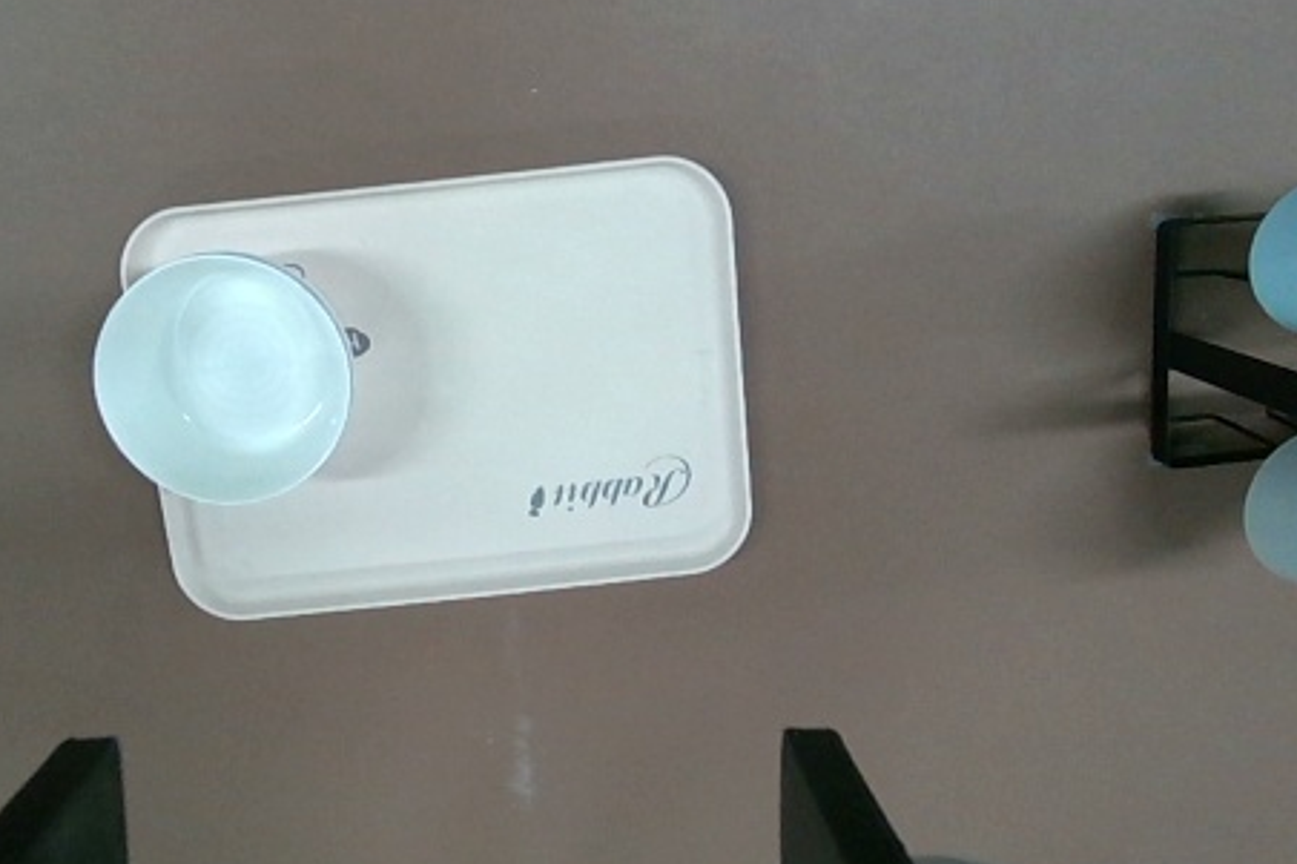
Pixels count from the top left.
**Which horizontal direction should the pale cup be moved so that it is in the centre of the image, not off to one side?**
right

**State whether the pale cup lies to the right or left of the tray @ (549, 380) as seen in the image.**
left

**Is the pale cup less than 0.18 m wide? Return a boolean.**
true

